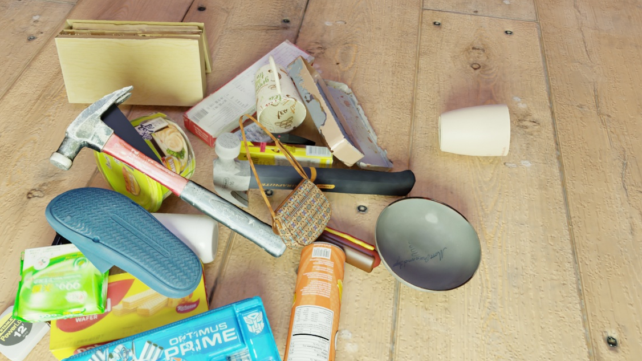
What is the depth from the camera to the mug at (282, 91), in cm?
86.3
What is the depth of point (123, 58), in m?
0.876
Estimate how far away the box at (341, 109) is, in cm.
87.6
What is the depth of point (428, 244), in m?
0.709
